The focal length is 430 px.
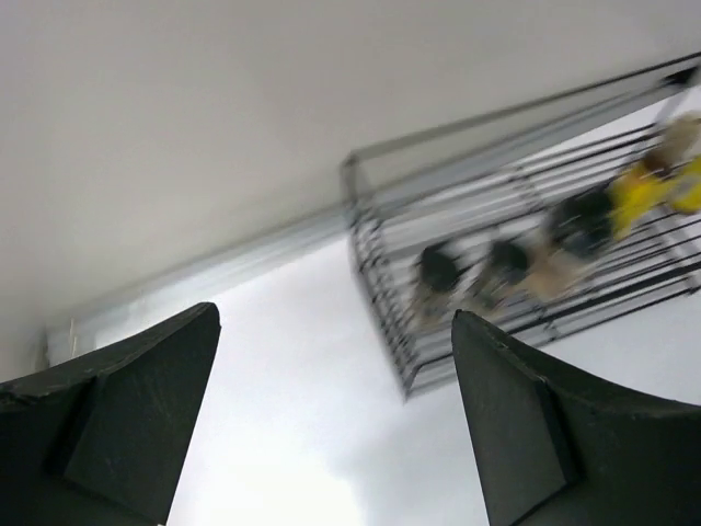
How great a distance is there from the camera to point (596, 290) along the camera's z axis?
0.593 metres

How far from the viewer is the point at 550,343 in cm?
56.6

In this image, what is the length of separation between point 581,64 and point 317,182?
1.394ft

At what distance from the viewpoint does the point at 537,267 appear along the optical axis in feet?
1.389

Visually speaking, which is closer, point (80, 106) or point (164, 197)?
point (80, 106)

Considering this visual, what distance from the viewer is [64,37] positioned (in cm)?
31.7

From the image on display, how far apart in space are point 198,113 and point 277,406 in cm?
35.4

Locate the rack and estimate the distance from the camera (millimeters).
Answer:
(379, 285), 609 millimeters

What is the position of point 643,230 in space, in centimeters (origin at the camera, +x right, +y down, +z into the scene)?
(43.5, -5.4, 63.3)

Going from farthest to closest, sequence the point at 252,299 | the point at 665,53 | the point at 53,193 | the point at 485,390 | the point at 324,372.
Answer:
the point at 665,53, the point at 252,299, the point at 324,372, the point at 53,193, the point at 485,390

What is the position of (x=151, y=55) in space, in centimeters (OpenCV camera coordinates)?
(-16.6, -17.6, 35.5)

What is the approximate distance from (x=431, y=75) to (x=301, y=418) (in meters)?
0.449

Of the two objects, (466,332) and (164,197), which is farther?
(164,197)

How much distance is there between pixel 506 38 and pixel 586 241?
0.291m

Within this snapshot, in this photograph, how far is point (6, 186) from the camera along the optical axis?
40.4 cm

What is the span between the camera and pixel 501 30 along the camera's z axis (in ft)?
1.633

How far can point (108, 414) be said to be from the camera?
84 millimetres

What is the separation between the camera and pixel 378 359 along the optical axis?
56.5 centimetres
